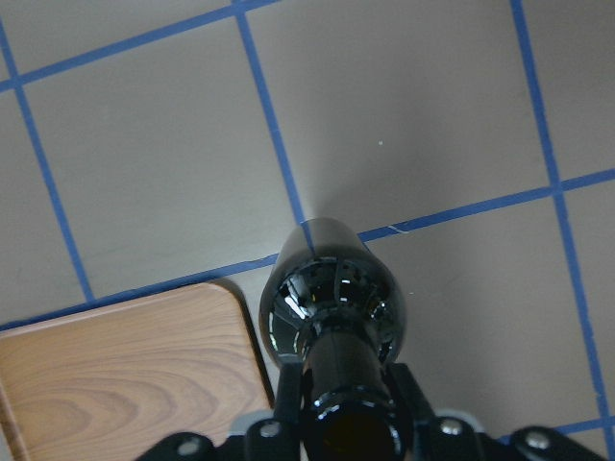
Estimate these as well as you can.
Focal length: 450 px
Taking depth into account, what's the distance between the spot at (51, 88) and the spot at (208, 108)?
0.164 m
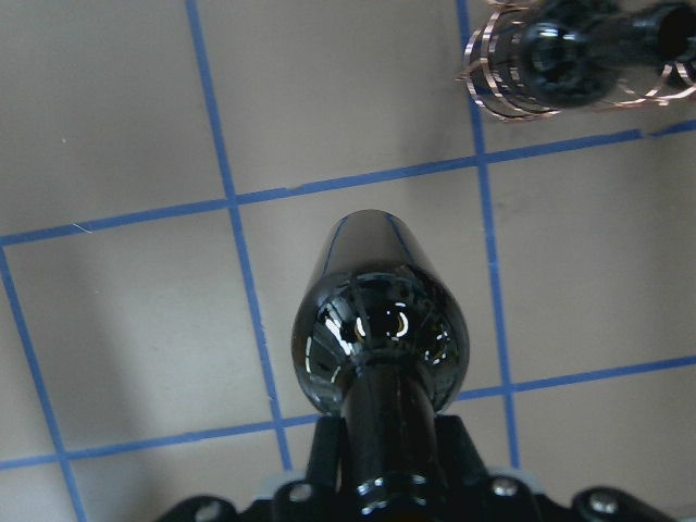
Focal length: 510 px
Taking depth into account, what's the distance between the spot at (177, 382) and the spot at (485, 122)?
0.406 m
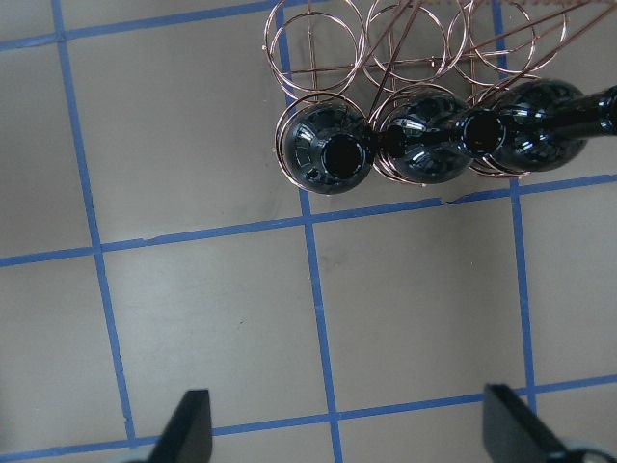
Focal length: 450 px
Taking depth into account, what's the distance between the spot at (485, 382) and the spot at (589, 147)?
0.296 m
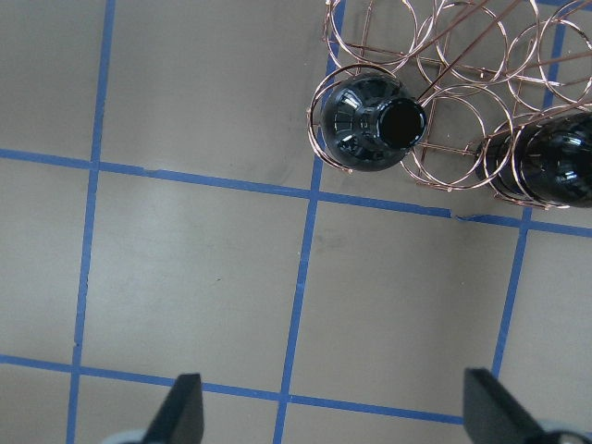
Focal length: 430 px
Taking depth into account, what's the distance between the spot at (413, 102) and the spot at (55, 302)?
0.462 m
